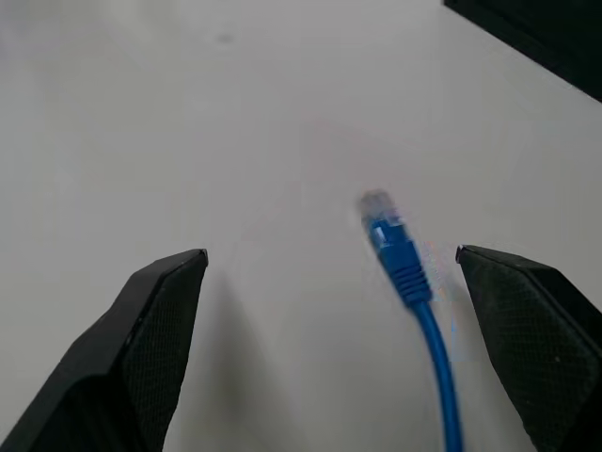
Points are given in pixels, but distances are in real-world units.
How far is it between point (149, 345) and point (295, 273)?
0.066m

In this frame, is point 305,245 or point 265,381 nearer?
point 265,381

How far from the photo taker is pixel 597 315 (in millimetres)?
63

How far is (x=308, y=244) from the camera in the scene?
0.130 m

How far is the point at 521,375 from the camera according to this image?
73 mm

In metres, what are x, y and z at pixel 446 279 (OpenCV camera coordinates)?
(0.049, 0.017, 0.122)

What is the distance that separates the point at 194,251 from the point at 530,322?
76 mm

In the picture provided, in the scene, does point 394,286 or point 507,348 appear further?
point 394,286

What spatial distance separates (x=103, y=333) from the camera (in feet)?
0.203

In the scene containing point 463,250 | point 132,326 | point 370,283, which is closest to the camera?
point 132,326

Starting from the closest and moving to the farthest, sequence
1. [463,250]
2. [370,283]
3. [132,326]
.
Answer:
[132,326]
[463,250]
[370,283]

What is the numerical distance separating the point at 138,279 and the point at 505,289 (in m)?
0.077

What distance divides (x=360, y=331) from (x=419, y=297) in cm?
2.2

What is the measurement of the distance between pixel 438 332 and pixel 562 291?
0.155 feet

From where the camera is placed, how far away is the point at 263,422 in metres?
0.099

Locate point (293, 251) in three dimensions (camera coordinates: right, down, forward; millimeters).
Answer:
(-1, 9, 129)

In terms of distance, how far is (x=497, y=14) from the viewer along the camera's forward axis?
191 millimetres

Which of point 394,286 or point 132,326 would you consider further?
point 394,286

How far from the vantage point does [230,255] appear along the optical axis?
128 mm

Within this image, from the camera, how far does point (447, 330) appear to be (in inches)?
4.40

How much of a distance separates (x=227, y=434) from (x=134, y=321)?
5.1 cm

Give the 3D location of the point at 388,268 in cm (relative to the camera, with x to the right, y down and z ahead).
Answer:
(3.0, 1.4, 12.2)

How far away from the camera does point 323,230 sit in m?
0.133
